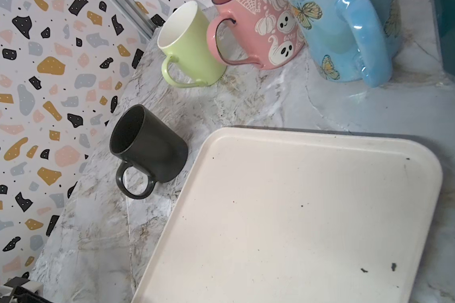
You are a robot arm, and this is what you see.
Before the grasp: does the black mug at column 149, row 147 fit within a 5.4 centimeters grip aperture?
No.
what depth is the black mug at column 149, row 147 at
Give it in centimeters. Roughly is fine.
38 centimeters.
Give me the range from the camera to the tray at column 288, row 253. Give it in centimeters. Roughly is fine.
27 centimeters.
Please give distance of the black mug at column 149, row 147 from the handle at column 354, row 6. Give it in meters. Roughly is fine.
0.27 meters.
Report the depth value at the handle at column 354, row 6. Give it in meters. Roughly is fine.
0.21 meters.
